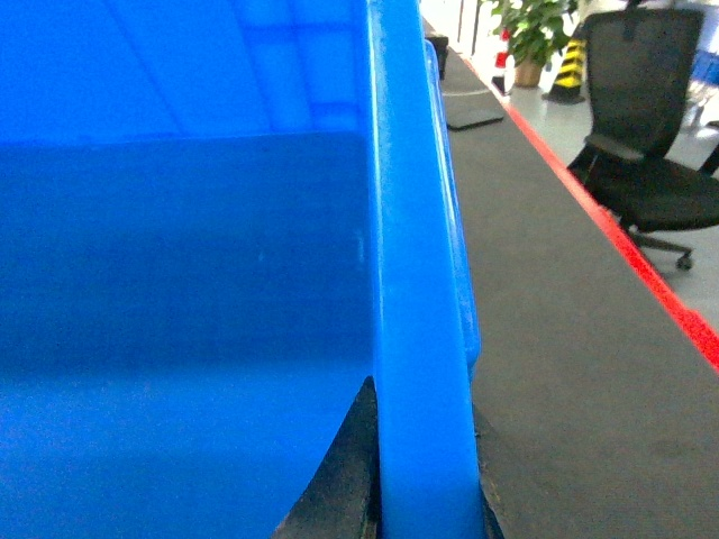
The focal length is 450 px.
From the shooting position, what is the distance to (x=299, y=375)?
236 millimetres

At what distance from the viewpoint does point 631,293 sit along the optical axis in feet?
1.954

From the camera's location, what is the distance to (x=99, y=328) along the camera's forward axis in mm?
255

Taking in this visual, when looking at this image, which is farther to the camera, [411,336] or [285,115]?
[285,115]

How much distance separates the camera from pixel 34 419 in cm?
23.5

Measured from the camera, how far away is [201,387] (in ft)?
0.770

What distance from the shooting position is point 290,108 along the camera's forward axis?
0.276 metres

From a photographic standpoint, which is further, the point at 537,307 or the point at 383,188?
the point at 537,307

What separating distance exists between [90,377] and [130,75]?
0.555ft

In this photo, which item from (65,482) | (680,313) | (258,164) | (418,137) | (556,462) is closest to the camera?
(418,137)

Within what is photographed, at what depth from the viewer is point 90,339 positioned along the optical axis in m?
0.253

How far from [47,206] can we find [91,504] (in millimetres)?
186

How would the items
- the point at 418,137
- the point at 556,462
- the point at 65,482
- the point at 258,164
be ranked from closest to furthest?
the point at 418,137
the point at 65,482
the point at 258,164
the point at 556,462

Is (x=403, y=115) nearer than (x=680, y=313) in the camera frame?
Yes

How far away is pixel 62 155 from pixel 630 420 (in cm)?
52.3

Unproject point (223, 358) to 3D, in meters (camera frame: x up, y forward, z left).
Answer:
(-0.043, 0.241, 0.077)

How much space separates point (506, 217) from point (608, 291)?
0.745 feet

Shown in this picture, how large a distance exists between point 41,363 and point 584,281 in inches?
23.91

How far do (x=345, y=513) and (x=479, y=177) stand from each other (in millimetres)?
893

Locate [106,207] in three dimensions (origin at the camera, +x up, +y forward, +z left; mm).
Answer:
(45, 284, 164)

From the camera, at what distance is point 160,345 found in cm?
24.7

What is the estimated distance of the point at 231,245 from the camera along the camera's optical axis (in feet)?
0.881

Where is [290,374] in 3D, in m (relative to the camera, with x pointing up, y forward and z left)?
(-0.050, 0.236, 0.040)
